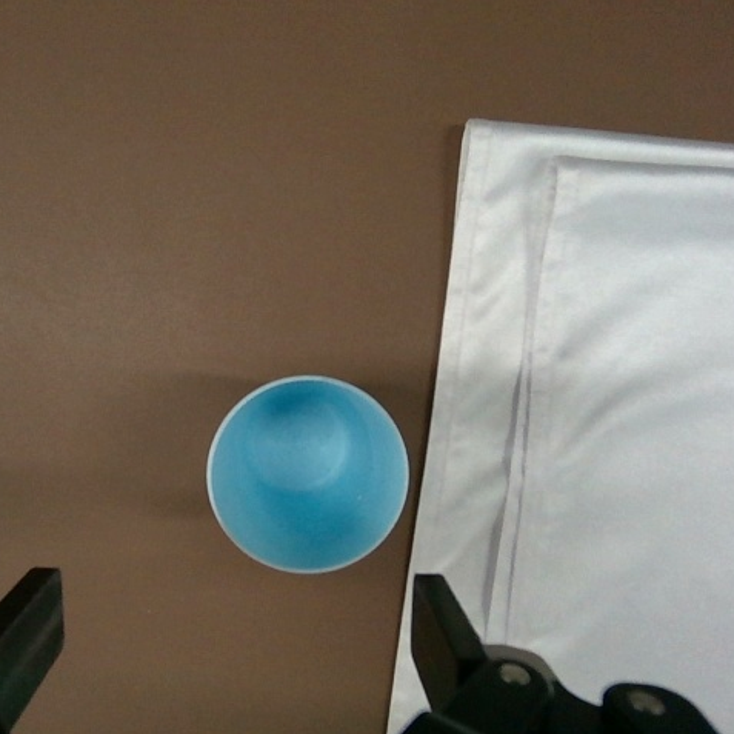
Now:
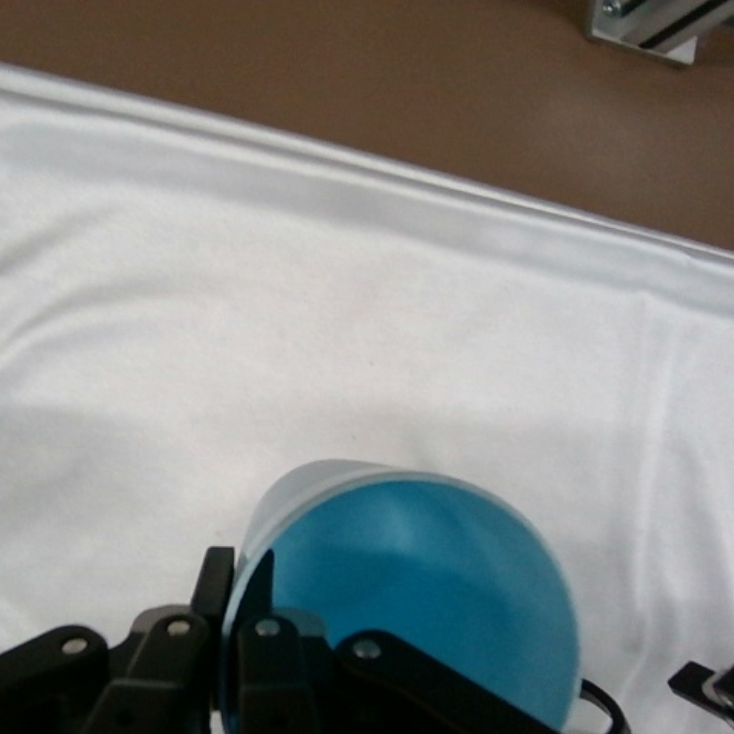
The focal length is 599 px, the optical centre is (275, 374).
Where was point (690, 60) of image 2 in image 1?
out of view
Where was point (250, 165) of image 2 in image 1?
out of view
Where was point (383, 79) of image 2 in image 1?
out of view
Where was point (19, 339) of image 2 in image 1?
[589, 425]
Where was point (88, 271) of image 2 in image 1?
[657, 345]
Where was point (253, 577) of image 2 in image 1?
on the gripper
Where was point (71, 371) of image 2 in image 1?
[644, 456]
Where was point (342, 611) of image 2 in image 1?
out of view
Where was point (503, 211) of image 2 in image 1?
out of view
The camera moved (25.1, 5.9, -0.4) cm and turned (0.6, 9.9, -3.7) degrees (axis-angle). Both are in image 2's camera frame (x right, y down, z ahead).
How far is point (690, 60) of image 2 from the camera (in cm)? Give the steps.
Match in image 1: out of view, so can't triangulate
Depth: about 40.7 cm
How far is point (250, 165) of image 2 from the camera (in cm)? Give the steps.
Match in image 1: out of view, so can't triangulate
Depth: about 35.7 cm
